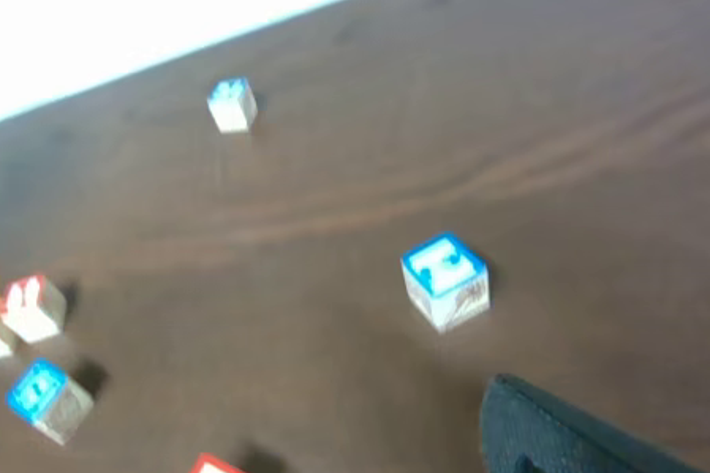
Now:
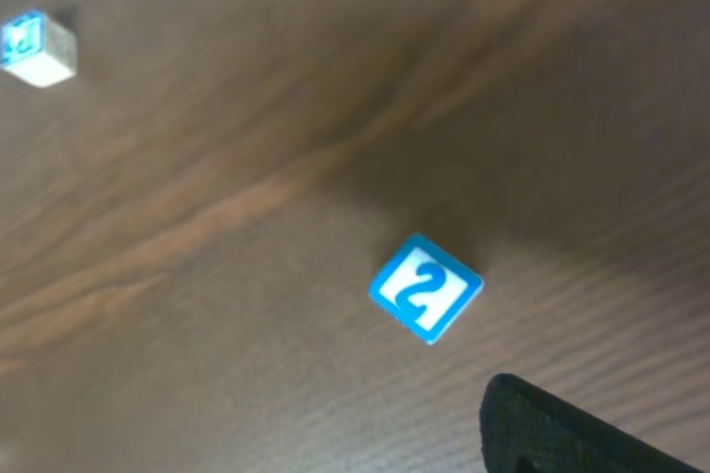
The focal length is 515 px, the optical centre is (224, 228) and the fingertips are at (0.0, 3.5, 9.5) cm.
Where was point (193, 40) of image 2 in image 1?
[342, 128]
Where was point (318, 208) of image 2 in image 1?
[387, 230]
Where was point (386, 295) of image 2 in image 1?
[411, 261]
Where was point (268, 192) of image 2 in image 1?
[354, 215]
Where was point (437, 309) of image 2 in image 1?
[446, 280]
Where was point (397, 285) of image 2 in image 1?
[422, 257]
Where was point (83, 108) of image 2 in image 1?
[244, 148]
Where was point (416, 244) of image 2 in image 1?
[446, 237]
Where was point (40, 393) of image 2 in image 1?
[120, 303]
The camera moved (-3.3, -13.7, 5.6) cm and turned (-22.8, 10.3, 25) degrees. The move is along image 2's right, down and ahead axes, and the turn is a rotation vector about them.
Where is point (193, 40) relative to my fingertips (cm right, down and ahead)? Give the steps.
Match in image 1: (342, 128)
Lens distortion: small
Corrected for the turn = (342, 128) rotated by (22.8, -10.3, -25) degrees = (150, -136)
Shift in y = -136 - 40 = -176 px
Pixels from centre = -136 - 228 = -364 px
Depth = (focal length × move down - pixels from centre × move ahead) / shift = (515 × (-13.7) - (-364) × 5.6) / (-176) = (-7055.5 - (-2038.4)) / (-176) = -5017.1 / (-176) = 28.5 cm
Right of the camera = (x - centre x) × depth / focal length = (193 - 224) × 28.5 / 515 = -1.7 cm
Down from the camera = (y - centre y) × depth / focal length = (40 - 228) × 28.5 / 515 = -10.4 cm
Offset = (right, down, depth) - fingertips = (-1.7, -10.4, 28.5) - (0.0, 3.5, 9.5) = (-1.7, -13.9, 19.0) cm
If I closed now, would that point be between the fingertips? no
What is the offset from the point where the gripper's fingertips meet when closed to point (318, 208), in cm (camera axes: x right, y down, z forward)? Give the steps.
Match in image 1: (387, 230)
Lens distortion: small
Corrected for the turn = (387, 230) rotated by (22.8, -10.3, -25) degrees = (241, -32)
Shift in y = -32 - 208 = -240 px
Pixels from centre = -32 - 228 = -260 px
Depth = (focal length × move down - pixels from centre × move ahead) / shift = (515 × (-13.7) - (-260) × 5.6) / (-240) = (-7055.5 - (-1456)) / (-240) = -5599.5 / (-240) = 23.3 cm
Right of the camera = (x - centre x) × depth / focal length = (318 - 224) × 23.3 / 515 = 4.3 cm
Down from the camera = (y - centre y) × depth / focal length = (208 - 228) × 23.3 / 515 = -0.9 cm
Offset = (right, down, depth) - fingertips = (4.3, -0.9, 23.3) - (0.0, 3.5, 9.5) = (4.3, -4.4, 13.8) cm
If I closed now, would that point be between the fingertips? no
